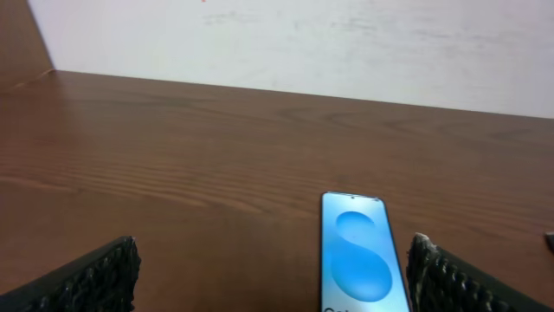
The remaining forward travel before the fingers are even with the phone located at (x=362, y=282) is 10.1 cm.
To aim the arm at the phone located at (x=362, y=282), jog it 7.3 cm to the right and 13.4 cm down.
